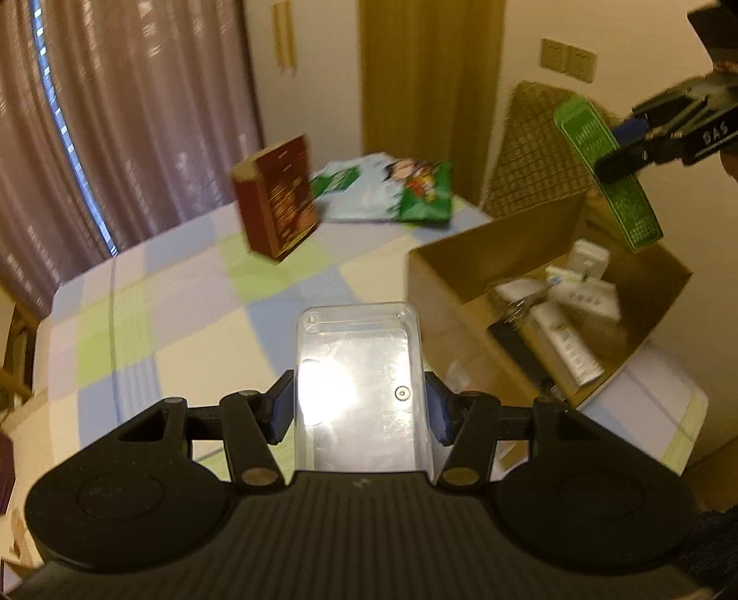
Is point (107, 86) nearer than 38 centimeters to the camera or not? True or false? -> false
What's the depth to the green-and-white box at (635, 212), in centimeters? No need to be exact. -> around 19 centimeters
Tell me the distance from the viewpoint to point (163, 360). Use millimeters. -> around 393 millimeters
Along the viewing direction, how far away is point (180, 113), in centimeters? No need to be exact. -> around 110 centimeters
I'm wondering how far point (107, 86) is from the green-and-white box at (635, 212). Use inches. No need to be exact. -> around 60 inches
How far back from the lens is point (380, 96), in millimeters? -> around 692 millimeters
